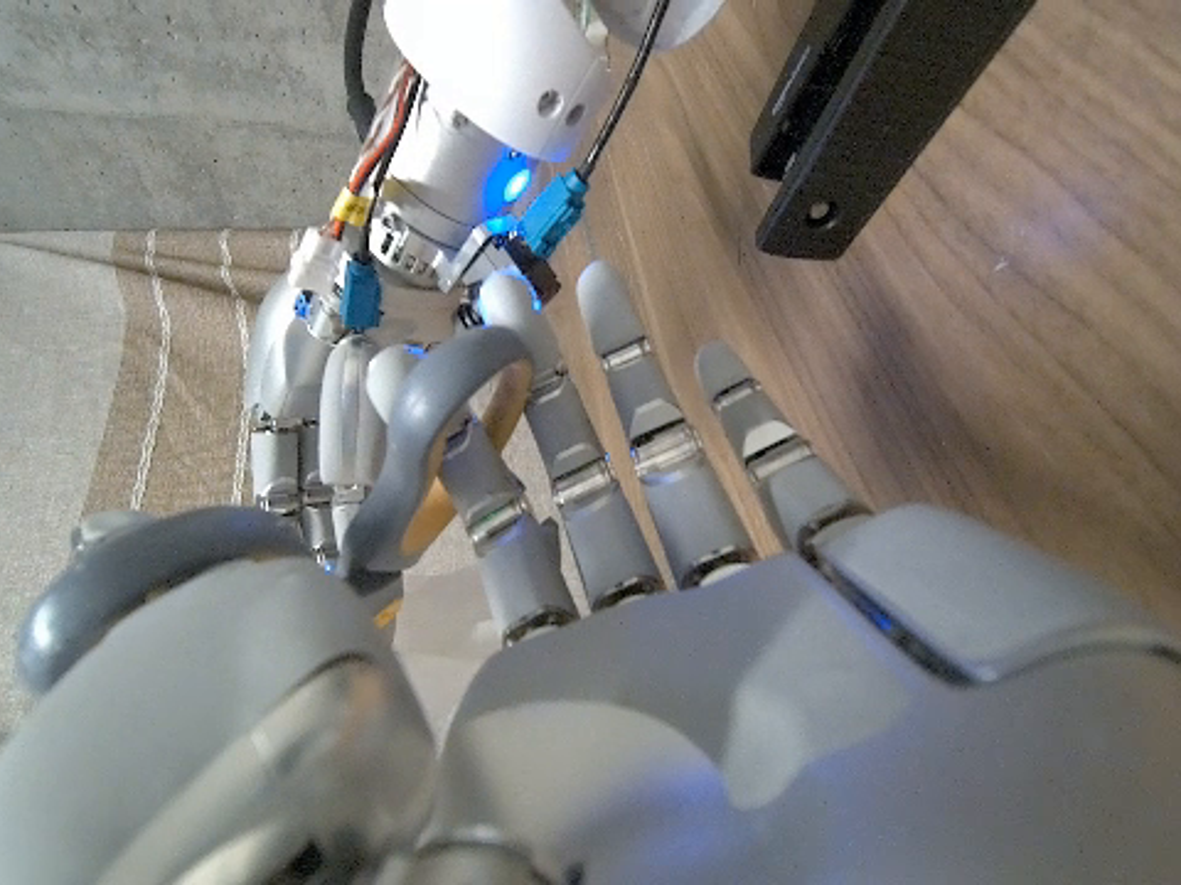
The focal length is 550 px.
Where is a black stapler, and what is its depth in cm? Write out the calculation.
Position in the image: (864, 111)
Edge pixels: (795, 46), (926, 147)
Size in the image = √((926 - 795)² + (147 - 46)²) = 165 px
Real size ≈ 5.6 cm
Distance = focal length × real size / size in the image = 550 × 5.6 / 165 = 18.7 cm
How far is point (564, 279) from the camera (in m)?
0.737
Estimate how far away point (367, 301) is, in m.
0.206
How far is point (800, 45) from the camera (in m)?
0.197
